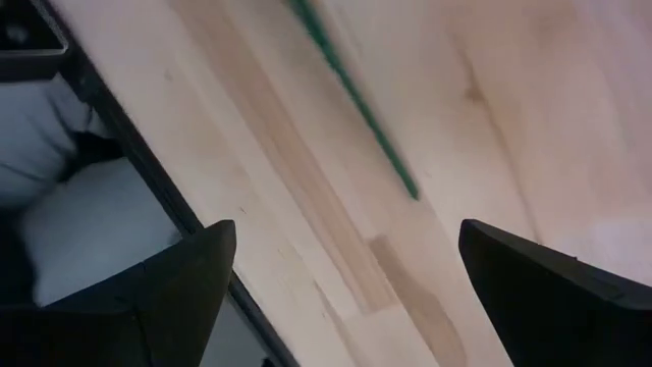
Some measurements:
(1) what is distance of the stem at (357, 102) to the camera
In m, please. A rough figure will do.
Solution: 0.17
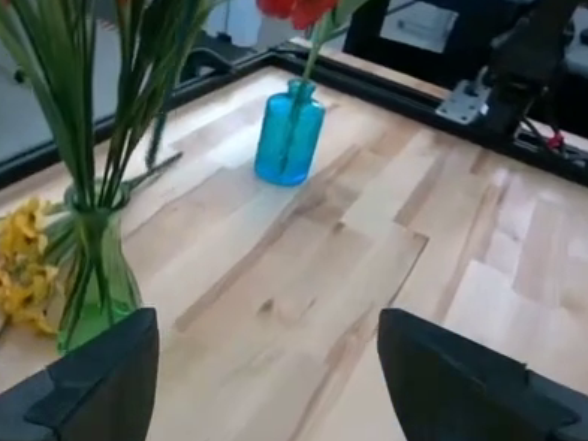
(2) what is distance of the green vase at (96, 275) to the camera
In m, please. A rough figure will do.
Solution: 0.29
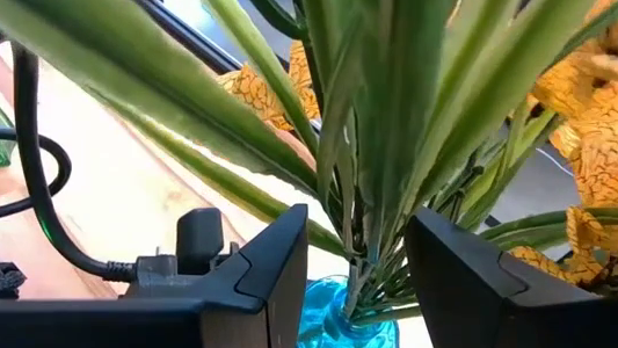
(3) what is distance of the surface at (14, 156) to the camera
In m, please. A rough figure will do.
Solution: 0.34
